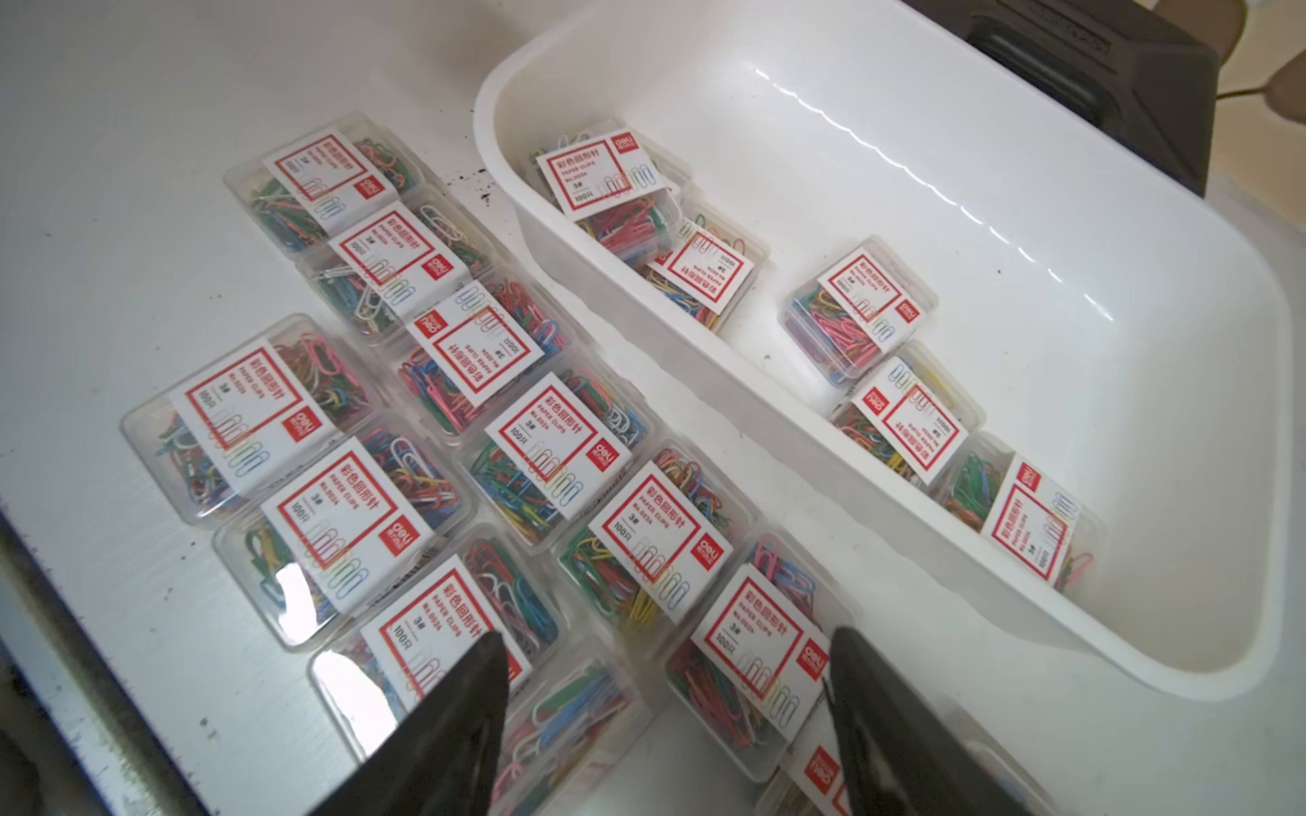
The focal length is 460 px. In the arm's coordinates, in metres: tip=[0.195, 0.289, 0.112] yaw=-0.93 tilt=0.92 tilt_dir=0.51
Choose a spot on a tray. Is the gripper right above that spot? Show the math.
Tray: pixel (988, 211)
Where the gripper would land: (625, 648)
Error right in the image: about 0.218 m
Error up in the image: about 0.233 m
Image right, in the arm's axes = (cos(yaw), sin(yaw)) = (cos(-0.93), sin(-0.93)) = (0.598, -0.802)
Image up, in the arm's axes = (-sin(yaw), cos(yaw)) = (0.802, 0.598)
Move = error right * image right + error up * image up = 0.218 * (0.598, -0.802) + 0.233 * (0.802, 0.598) = (0.317, -0.036) m
Target = tip + move = (0.195, 0.289) + (0.317, -0.036) = (0.512, 0.253) m
Length of the move = sqrt(0.317^2 + (-0.036)^2) = 0.319 m
Lined up (within 0.02 m)? 0.319 >= 0.02, so no
